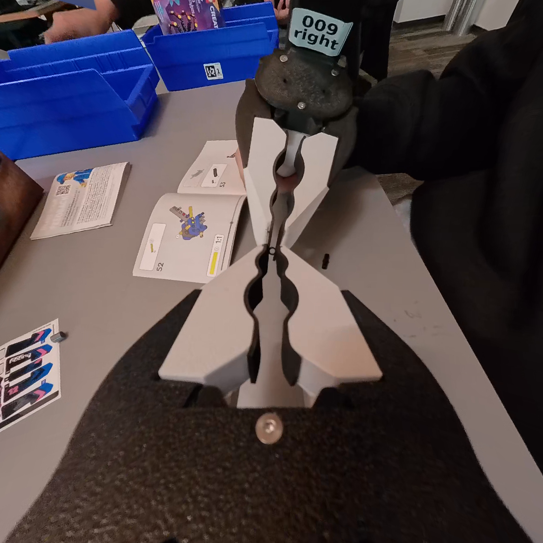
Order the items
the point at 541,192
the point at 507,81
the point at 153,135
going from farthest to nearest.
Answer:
the point at 153,135, the point at 507,81, the point at 541,192

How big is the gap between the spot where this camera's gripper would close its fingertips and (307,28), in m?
0.153

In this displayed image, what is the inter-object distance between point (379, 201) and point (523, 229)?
0.400 feet

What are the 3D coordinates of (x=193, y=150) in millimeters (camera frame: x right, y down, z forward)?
(-125, -194, 366)

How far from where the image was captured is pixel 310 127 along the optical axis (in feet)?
0.583

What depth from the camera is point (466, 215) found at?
0.246m

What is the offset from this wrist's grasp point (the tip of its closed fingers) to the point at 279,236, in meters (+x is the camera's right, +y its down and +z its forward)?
(0.006, -0.009, 0.003)

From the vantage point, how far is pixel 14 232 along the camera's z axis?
11.37 inches

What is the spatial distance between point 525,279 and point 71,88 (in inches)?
22.79

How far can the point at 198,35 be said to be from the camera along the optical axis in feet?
1.601

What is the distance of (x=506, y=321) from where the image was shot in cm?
18.2

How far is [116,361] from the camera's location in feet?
0.636

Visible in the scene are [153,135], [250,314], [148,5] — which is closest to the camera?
[250,314]

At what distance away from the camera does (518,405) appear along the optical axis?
0.165 m

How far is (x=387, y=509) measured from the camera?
0.130 ft

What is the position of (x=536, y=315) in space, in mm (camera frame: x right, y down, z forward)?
(196, 32, 169)

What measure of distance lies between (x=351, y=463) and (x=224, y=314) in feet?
0.185

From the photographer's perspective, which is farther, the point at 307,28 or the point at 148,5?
the point at 148,5

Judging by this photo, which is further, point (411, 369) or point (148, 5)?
point (148, 5)

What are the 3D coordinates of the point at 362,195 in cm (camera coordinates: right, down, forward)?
(10.9, -9.0, 27.1)

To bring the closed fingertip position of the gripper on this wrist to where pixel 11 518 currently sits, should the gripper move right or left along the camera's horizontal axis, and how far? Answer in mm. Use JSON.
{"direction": "left", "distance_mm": 166}

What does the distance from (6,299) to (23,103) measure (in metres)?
0.305

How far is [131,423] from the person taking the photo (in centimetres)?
5.4

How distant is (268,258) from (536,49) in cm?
34.1

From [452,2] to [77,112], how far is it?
165.00 inches

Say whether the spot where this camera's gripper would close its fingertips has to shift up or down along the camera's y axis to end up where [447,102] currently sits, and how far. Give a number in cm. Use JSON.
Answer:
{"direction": "up", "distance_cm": 17.6}

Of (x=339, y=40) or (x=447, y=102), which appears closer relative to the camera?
(x=339, y=40)
